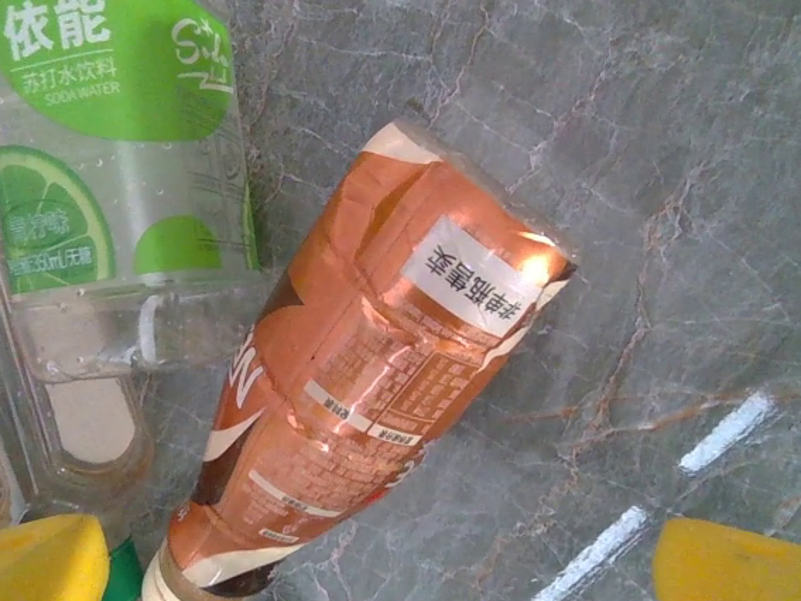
Q1. Which vertical adjustment, up or down in the camera picture, aims the jaws straight at the white label at [452, 267]?
Options: down | up
A1. up

Q2. I need to line up with the white label at [452, 267]. How far sideways (centimeters)?
A2. Right: 1.4 centimeters

Q3. Tell me the along-axis distance from the gripper's tips to the white label at [452, 267].
Options: 14.5 centimeters | 3.2 centimeters | 6.8 centimeters
A3. 3.2 centimeters

